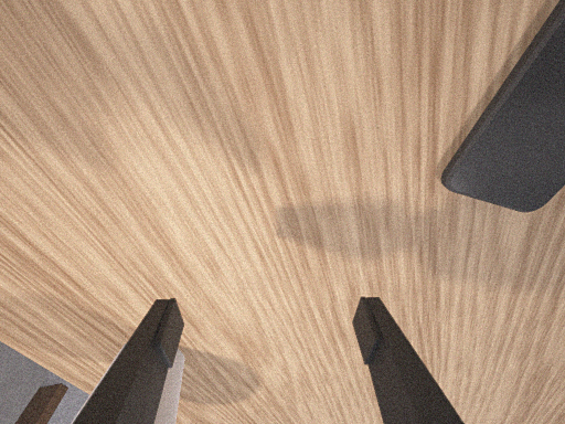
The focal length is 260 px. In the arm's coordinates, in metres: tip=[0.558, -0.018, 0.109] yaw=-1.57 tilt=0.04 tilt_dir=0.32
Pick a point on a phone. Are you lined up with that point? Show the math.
Phone: pixel (552, 104)
Going straight down, the gripper lands at: (270, 218)
Error right in the picture ≈ 0.134 m
Error up in the picture ≈ 0.068 m
Picture right, in the arm's axes = (cos(yaw), sin(yaw)) = (cos(-1.57), sin(-1.57)) = (0.001, -1.000)
Picture up, in the arm's axes = (-sin(yaw), cos(yaw)) = (1.000, 0.001)
Move = error right × picture right + error up × picture up = 0.134 × (0.001, -1.000) + 0.068 × (1.000, 0.001) = (0.068, -0.134) m
New position = tip + move = (0.558, -0.018) + (0.068, -0.134) = (0.626, -0.152) m
Length of the move = √(0.068² + (-0.134)²) = 0.150 m
Lined up (within 0.02 m)? 0.150 ≥ 0.02, so no
